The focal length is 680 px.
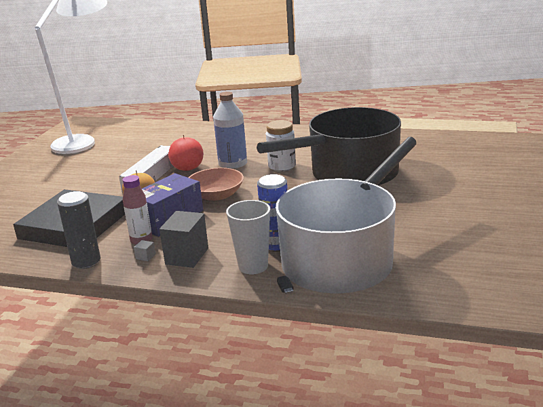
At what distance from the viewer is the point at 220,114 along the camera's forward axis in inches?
60.81

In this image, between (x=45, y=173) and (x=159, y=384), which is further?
(x=159, y=384)

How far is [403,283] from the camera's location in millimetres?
1120

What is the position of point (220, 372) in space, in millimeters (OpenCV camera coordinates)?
(-142, 468, 1874)

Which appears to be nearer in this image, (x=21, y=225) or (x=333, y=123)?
(x=21, y=225)

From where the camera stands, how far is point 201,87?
9.084 ft

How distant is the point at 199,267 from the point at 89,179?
0.516 meters

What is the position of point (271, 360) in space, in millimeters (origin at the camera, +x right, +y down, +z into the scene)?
(-1, 441, 1906)

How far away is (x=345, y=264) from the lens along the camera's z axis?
107.9cm

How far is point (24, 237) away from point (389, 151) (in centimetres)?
76.6

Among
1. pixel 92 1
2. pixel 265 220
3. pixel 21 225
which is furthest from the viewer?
pixel 92 1

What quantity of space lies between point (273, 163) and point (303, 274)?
1.587ft

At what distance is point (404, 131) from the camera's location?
173.4cm

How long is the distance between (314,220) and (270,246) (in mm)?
98

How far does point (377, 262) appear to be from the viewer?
43.39 inches

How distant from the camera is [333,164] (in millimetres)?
1444

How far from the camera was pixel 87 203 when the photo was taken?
46.75 inches

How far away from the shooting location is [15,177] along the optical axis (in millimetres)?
1631

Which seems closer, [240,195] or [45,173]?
[240,195]

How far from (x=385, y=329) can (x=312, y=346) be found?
3.028ft

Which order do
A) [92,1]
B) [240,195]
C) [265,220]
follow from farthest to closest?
[92,1]
[240,195]
[265,220]

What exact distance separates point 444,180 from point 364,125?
9.43 inches

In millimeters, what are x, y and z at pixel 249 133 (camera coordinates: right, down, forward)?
(-58, -184, 1790)
